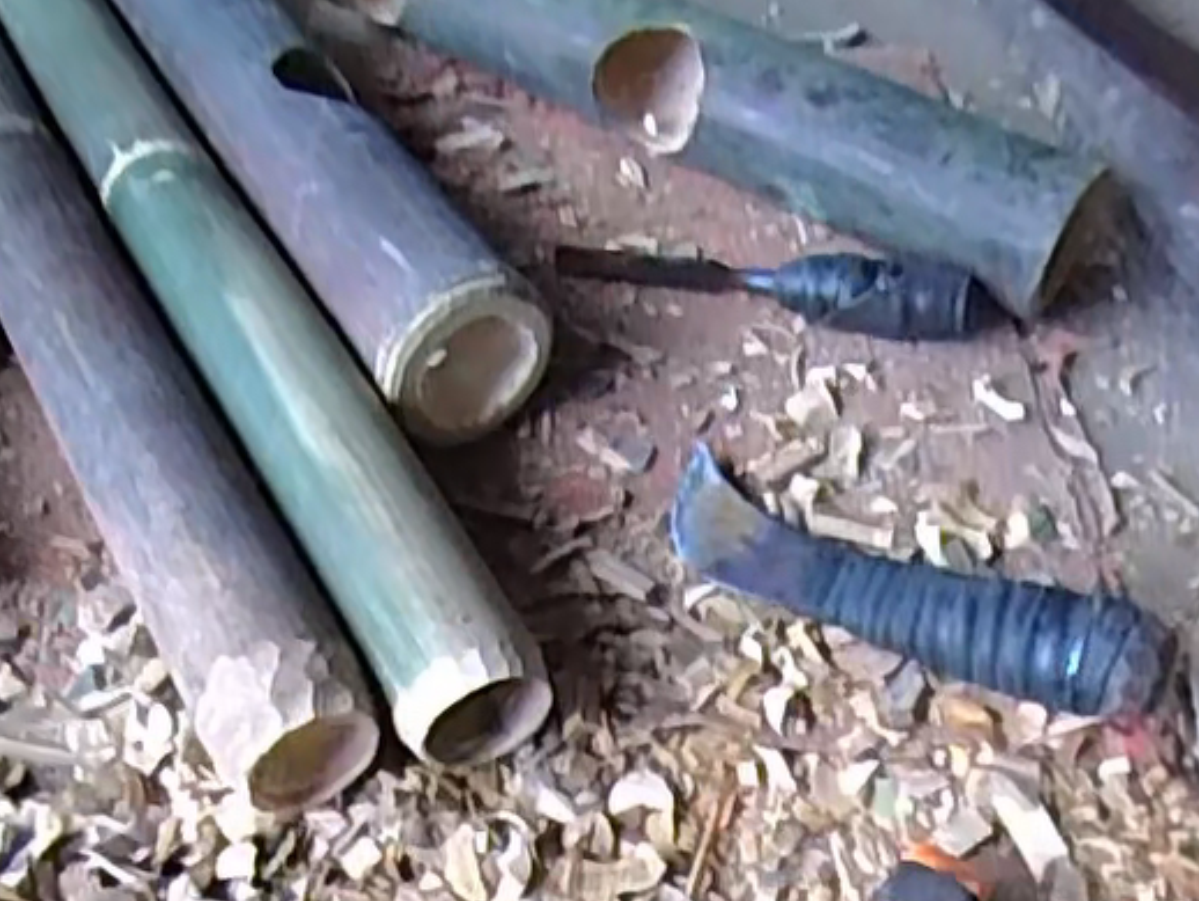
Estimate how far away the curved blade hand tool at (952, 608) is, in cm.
56.0
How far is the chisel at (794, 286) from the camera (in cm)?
67.9
